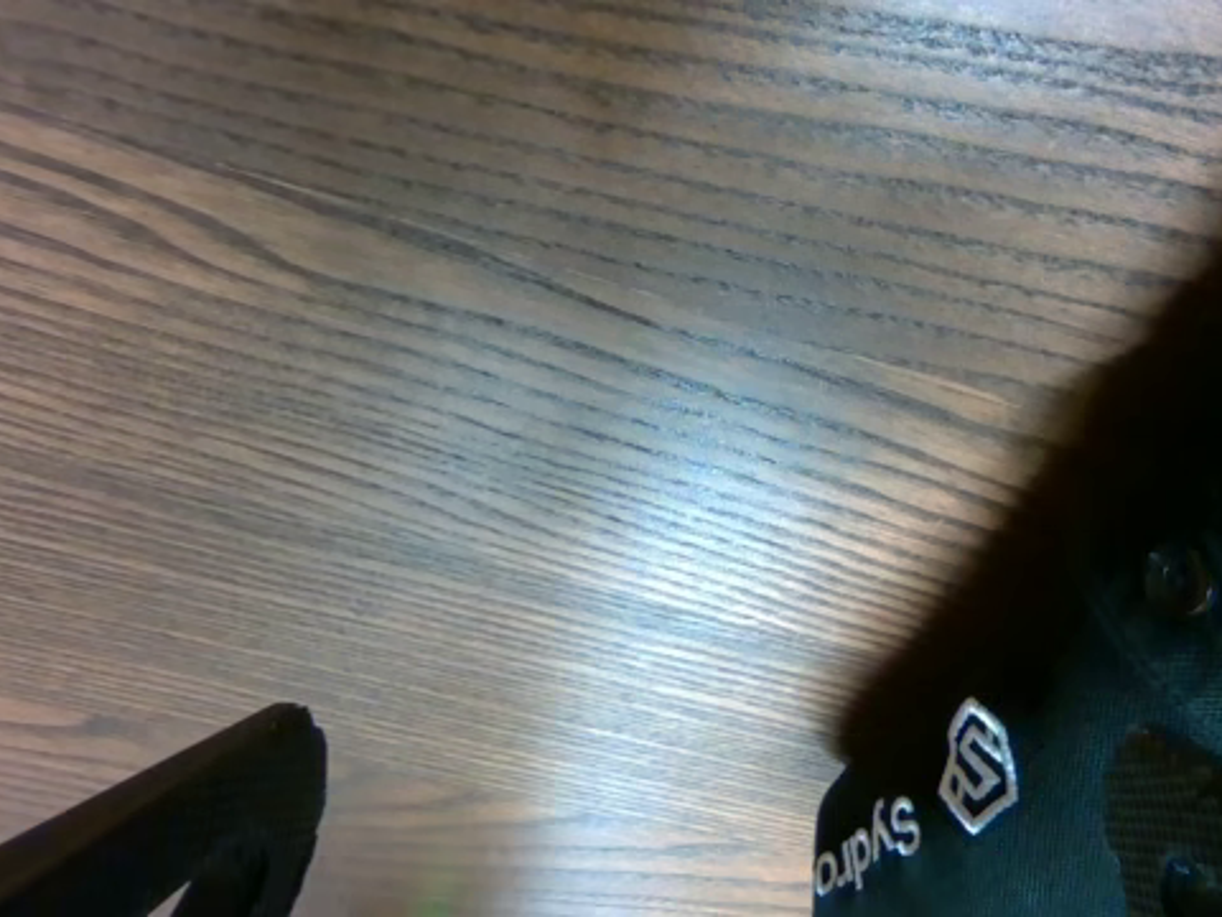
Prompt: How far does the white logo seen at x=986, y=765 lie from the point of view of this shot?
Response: 15.0 centimeters

